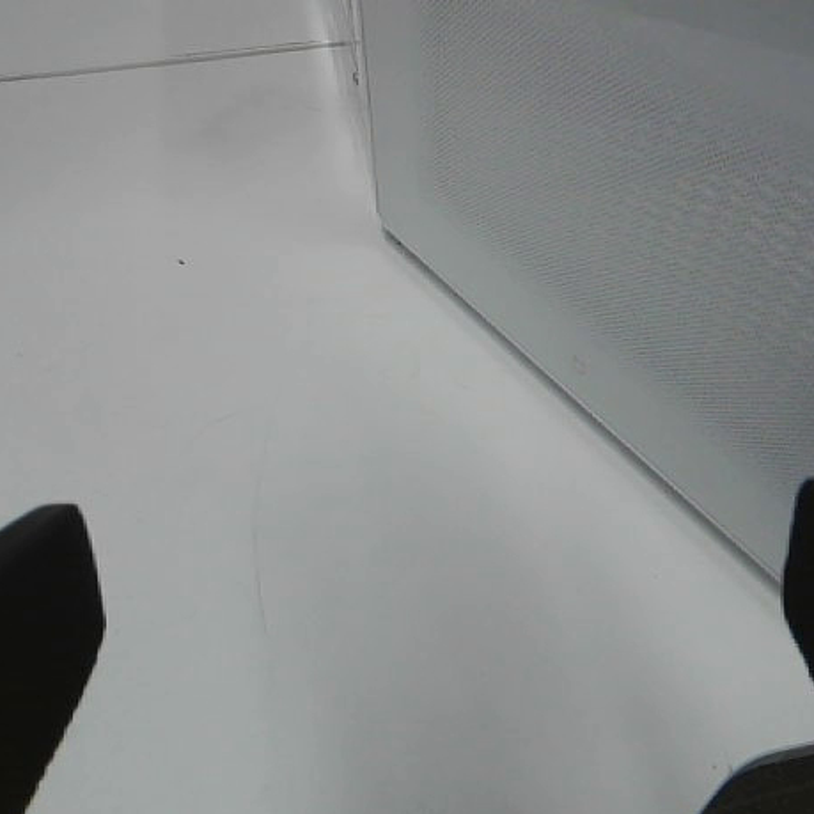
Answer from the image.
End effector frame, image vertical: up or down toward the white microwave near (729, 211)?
Up, in the image.

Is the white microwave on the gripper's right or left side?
Right!

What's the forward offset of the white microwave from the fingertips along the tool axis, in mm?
Around 199 mm to go.

